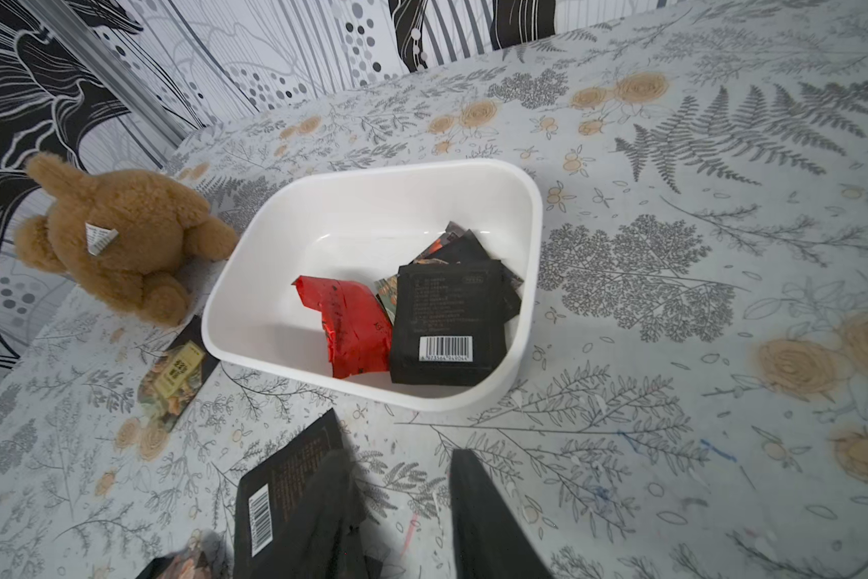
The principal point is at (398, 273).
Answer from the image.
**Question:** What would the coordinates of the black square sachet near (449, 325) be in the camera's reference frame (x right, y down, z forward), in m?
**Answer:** 0.035, 0.033, 0.236

